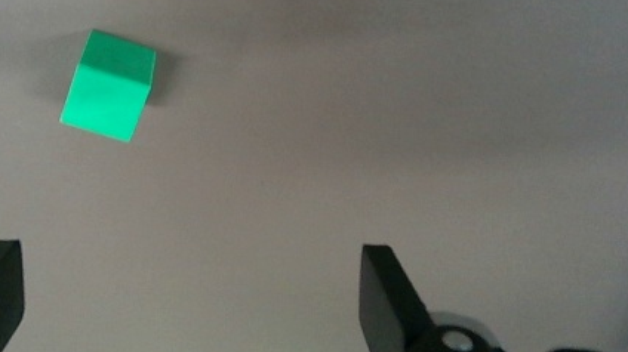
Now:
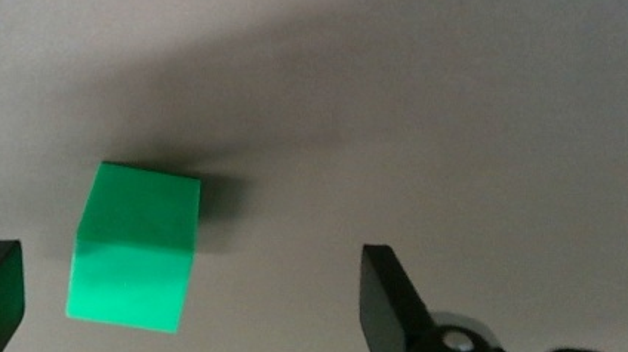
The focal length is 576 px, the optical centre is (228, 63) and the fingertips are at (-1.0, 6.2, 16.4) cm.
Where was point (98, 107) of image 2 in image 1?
out of view
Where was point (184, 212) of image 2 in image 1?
[146, 65]
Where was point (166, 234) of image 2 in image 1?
[133, 74]
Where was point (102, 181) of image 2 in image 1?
[93, 40]
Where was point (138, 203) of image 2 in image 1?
[116, 56]
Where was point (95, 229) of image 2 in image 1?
[89, 66]
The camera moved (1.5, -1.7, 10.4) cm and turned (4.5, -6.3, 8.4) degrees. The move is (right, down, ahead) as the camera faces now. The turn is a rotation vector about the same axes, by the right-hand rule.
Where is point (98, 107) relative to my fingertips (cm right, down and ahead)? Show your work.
In image 1: out of view, so can't triangulate
Depth by eye: about 17.7 cm
Right of the camera = (x - centre x) * depth / focal length = (98 - 228) * 17.7 / 576 = -4.0 cm
Down from the camera = (y - centre y) * depth / focal length = (107 - 63) * 17.7 / 576 = 1.4 cm
Offset = (right, down, depth) - fingertips = (-4.0, 1.4, 17.7) - (-1.0, 6.2, 16.4) = (-3.0, -4.8, 1.3) cm
Between the fingers? no
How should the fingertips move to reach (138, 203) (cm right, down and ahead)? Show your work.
In image 1: (116, 56)
Lens distortion: small
Without the rotation = (116, 56) rotated by (-4.5, 6.3, -8.4) degrees = (184, 113)
Parallax in y = 113 - 203 = -90 px
Pixels from centre = 113 - 63 = 50 px
Depth = (focal length * move down - pixels from centre * move ahead) / parallax = (576 * (-1.7) - 50 * 10.4) / (-90) = (-979.2 - 520) / (-90) = -1499.2 / (-90) = 16.7 cm
Right of the camera = (x - centre x) * depth / focal length = (138 - 228) * 16.7 / 576 = -2.6 cm
Down from the camera = (y - centre y) * depth / focal length = (203 - 63) * 16.7 / 576 = 4.1 cm
Offset = (right, down, depth) - fingertips = (-2.6, 4.1, 16.7) - (-1.0, 6.2, 16.4) = (-1.6, -2.1, 0.3) cm
Between the fingers? no
